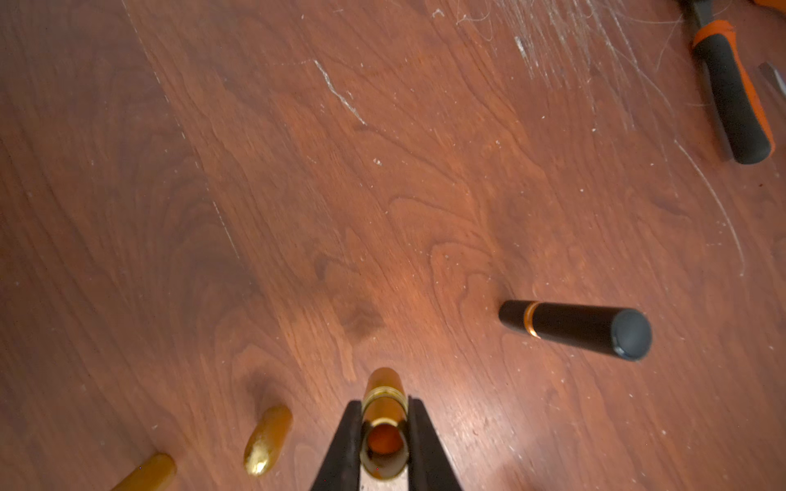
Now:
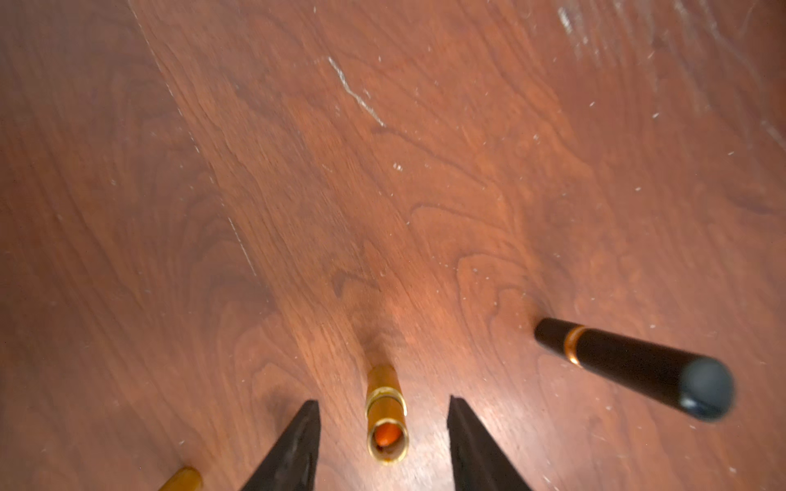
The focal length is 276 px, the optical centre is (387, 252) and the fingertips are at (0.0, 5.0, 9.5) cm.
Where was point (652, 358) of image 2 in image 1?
[589, 317]
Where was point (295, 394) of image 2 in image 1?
[276, 374]
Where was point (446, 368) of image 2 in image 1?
[421, 347]
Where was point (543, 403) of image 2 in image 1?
[507, 377]
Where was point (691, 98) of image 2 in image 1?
[620, 118]
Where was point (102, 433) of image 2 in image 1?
[65, 420]
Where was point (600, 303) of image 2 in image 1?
[554, 287]
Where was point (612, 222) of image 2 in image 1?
[561, 217]
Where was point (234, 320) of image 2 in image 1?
[215, 301]
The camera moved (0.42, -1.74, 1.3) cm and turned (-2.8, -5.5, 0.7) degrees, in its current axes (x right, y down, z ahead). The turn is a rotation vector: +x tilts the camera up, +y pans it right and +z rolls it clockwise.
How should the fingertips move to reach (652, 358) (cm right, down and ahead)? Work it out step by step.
In image 1: (589, 317)
Lens distortion: small
Corrected for the turn = (589, 317) rotated by (2.8, 5.5, -0.7) degrees = (631, 305)
Shift in y = 305 − 358 = -53 px
Pixels from centre = 305 − 252 = 53 px
Depth = (focal length × move down − pixels from centre × move ahead) ÷ shift = (276 × (-1.74) − 53 × 1.3) ÷ (-53) = (-480.24 − 68.9) ÷ (-53) = -549.14 ÷ (-53) = 10.4 cm
Right of the camera ≈ 10.1 cm
Down from the camera ≈ 3.7 cm
Offset = (right, down, depth) − fingertips = (10.1, 3.7, 10.4) − (0.0, 5.0, 9.5) = (10.1, -1.3, 0.9) cm
Between the fingers? no
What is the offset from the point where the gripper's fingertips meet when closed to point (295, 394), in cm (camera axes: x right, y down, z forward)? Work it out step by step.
In image 1: (276, 374)
Lens distortion: small
Corrected for the turn = (276, 374) rotated by (2.8, 5.5, -0.7) degrees = (309, 356)
Shift in y = 356 − 394 = -38 px
Pixels from centre = 356 − 252 = 104 px
Depth = (focal length × move down − pixels from centre × move ahead) ÷ shift = (276 × (-1.74) − 104 × 1.3) ÷ (-38) = (-480.24 − 135.2) ÷ (-38) = -615.44 ÷ (-38) = 16.2 cm
Right of the camera ≈ -5.4 cm
Down from the camera ≈ 7.8 cm
Offset = (right, down, depth) − fingertips = (-5.4, 7.8, 16.2) − (0.0, 5.0, 9.5) = (-5.4, 2.8, 6.7) cm
Between the fingers? no
